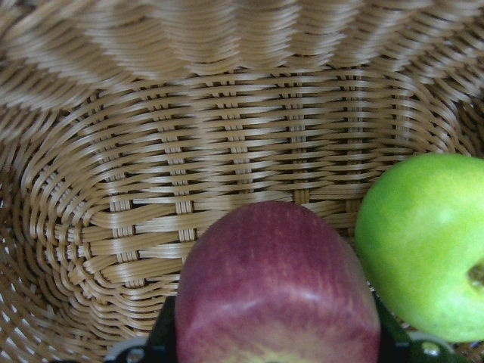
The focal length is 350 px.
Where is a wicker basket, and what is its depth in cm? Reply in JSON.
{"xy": [155, 116], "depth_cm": 17.4}
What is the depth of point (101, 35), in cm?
12.7
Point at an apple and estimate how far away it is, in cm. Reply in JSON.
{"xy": [274, 290], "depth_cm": 11.3}
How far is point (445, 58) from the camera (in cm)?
16.9
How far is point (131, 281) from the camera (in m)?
0.195
